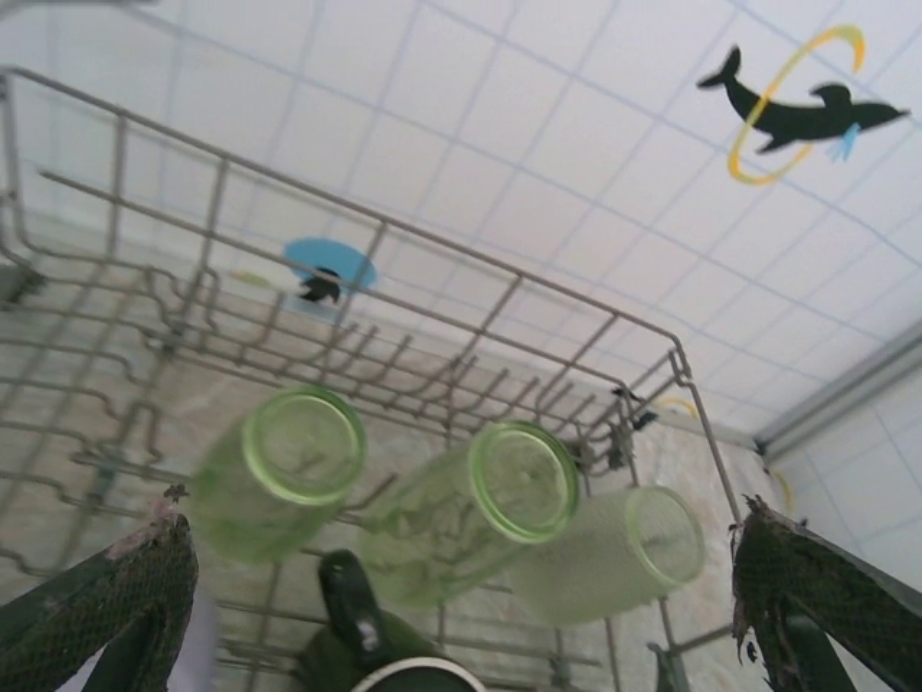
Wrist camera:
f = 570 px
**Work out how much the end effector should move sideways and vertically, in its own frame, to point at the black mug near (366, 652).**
4.1 centimeters to the left, then 15.3 centimeters down

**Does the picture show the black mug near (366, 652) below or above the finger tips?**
below

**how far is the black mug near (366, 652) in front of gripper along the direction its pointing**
8.4 centimeters

